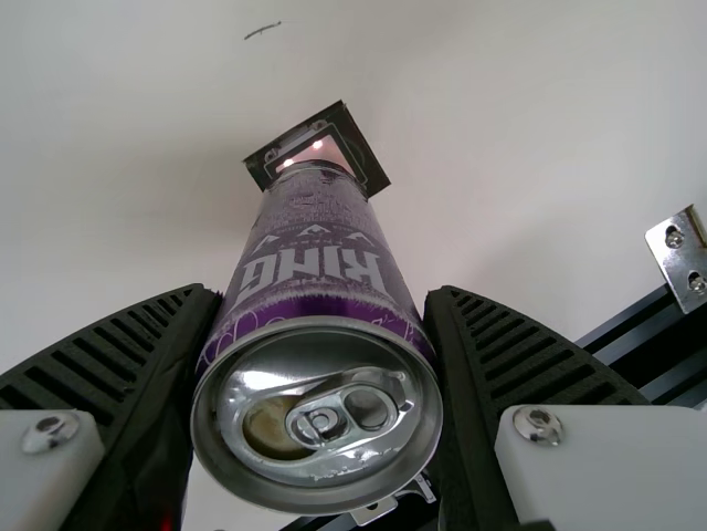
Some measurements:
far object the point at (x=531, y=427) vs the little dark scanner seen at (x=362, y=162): little dark scanner seen at (x=362, y=162)
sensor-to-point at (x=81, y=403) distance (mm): 77
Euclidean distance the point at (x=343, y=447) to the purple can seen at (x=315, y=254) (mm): 46
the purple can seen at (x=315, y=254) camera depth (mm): 110
